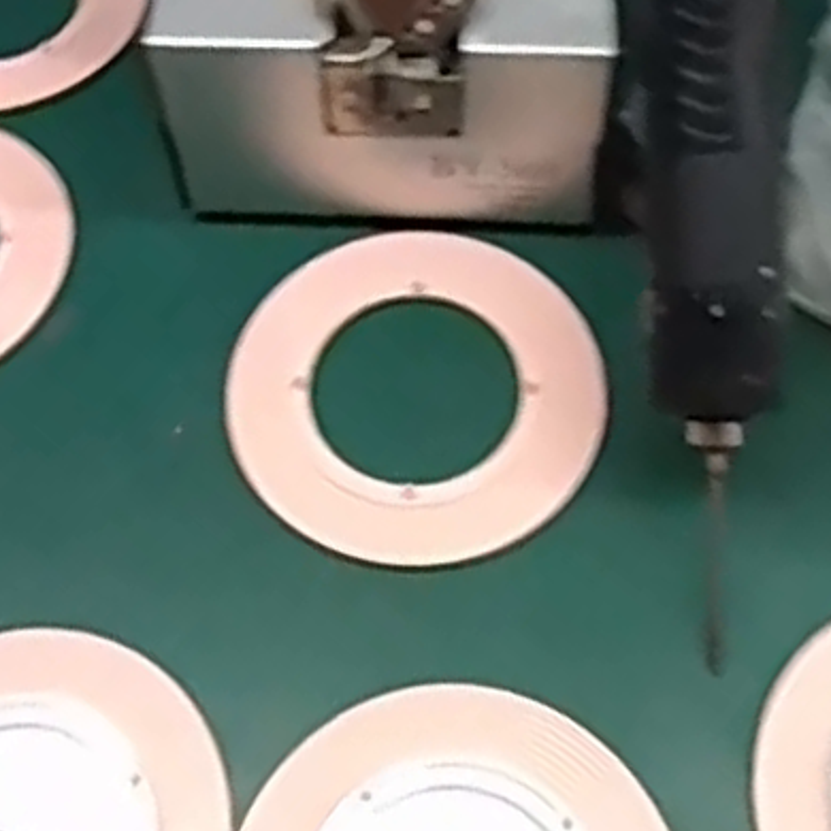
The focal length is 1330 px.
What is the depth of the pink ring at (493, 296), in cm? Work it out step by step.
Edges: (223, 398), (608, 398)
True size ≈ 10.8 cm
Apparent size = 608 − 223 = 385 px
Distance from the camera = focal length × true size ÷ apparent size = 1330 × 10.8 ÷ 385 = 37.3 cm
